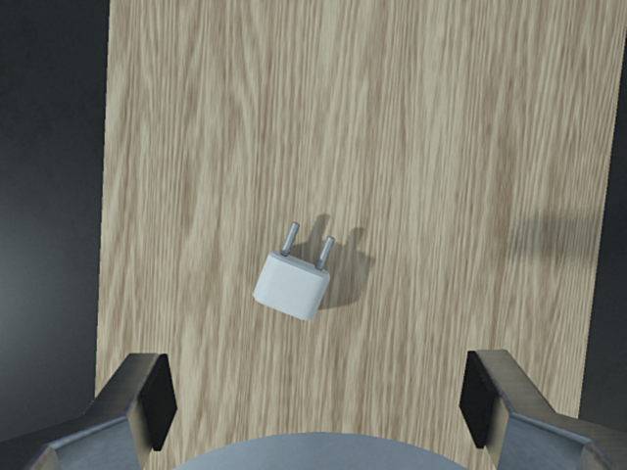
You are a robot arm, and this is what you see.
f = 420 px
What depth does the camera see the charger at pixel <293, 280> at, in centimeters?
20.2 cm.

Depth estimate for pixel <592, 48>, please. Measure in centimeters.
21.1 cm.

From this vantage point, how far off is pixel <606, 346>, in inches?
8.7 in.

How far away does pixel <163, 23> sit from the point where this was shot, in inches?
8.5 in.

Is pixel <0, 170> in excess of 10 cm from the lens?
Yes.

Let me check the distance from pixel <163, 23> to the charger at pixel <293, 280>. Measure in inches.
5.8 in.

